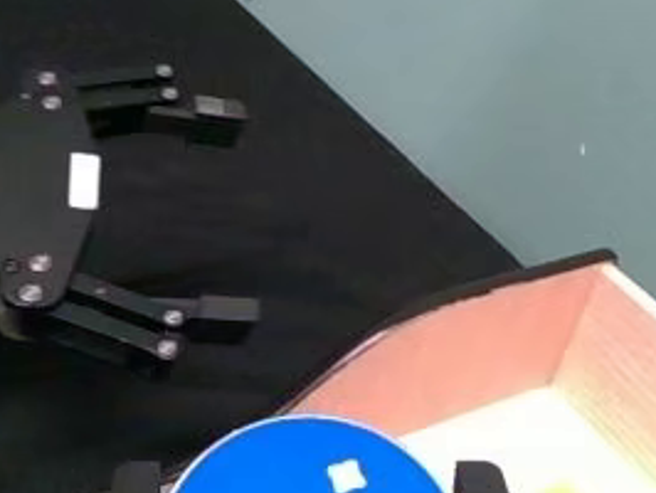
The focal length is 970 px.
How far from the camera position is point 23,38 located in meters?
0.653

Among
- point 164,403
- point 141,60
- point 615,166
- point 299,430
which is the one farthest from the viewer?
point 141,60

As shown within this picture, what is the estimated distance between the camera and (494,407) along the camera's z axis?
330mm

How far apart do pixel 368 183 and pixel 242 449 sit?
17.19 inches

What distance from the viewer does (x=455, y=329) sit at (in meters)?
0.291

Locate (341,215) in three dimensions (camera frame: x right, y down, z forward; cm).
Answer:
(0.7, -1.8, 55.4)

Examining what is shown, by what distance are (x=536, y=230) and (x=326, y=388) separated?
0.293 metres

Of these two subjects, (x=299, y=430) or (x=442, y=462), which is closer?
(x=299, y=430)

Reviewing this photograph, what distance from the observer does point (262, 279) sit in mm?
494

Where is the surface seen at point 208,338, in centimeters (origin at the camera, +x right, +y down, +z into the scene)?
(-3.7, 2.8, 29.9)

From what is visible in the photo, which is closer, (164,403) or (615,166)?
(164,403)

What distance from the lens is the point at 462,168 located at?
58.2 cm

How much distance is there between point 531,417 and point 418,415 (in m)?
0.045

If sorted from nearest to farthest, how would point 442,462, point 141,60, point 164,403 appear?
point 442,462 < point 164,403 < point 141,60

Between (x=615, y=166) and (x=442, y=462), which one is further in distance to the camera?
(x=615, y=166)

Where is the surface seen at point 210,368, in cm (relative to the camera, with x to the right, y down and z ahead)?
(-5.3, 5.4, 43.6)

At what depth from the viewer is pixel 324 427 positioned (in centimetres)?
16.0

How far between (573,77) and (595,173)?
50 mm

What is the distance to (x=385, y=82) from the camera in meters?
0.627

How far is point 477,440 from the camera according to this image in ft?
1.041

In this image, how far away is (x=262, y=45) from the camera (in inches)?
27.89

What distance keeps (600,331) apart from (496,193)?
9.83 inches

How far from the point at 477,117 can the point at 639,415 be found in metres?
0.280
